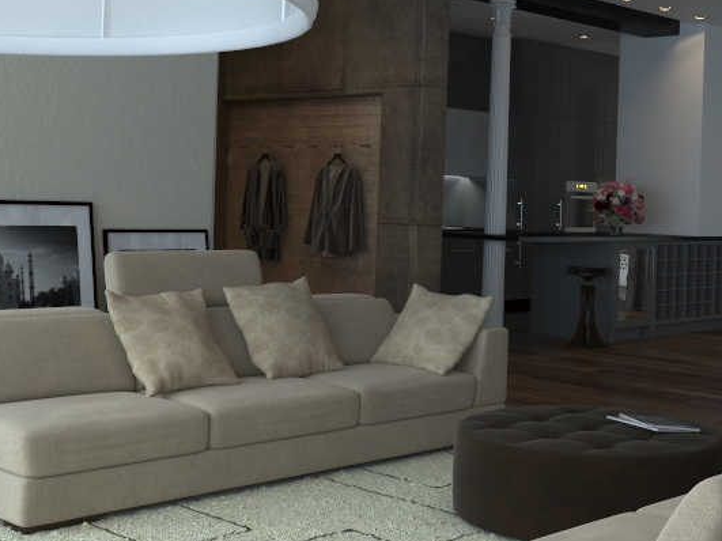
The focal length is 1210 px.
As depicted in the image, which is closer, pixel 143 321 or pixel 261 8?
pixel 261 8

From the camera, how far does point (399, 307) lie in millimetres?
8827

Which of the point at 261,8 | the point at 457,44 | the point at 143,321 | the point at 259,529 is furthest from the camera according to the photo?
the point at 457,44

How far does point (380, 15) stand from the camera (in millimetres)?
8916

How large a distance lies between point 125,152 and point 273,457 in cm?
263

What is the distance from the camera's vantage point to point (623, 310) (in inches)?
418

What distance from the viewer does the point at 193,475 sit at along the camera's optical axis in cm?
479

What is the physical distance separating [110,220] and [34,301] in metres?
0.66

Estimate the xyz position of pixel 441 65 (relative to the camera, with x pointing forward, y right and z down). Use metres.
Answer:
(8.74, 0.58, -1.50)

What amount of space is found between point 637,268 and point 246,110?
3725mm

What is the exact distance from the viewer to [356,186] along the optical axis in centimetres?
918

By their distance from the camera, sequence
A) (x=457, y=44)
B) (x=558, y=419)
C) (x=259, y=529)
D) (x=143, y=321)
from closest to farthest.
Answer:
(x=259, y=529), (x=558, y=419), (x=143, y=321), (x=457, y=44)

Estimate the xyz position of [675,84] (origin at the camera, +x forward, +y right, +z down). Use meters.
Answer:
(11.46, 3.06, -1.81)

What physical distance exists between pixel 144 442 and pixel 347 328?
1.65m

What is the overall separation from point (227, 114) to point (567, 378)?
12.8 ft

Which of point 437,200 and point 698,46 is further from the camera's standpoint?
point 698,46

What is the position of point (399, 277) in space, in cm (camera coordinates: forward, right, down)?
(882, 28, 5)

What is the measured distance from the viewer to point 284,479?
5.23m

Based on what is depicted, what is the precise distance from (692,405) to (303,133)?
3.97 meters

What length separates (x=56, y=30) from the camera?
47.9 inches

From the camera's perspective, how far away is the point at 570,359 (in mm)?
9350

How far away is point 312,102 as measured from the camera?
380 inches

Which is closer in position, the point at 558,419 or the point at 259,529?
the point at 259,529
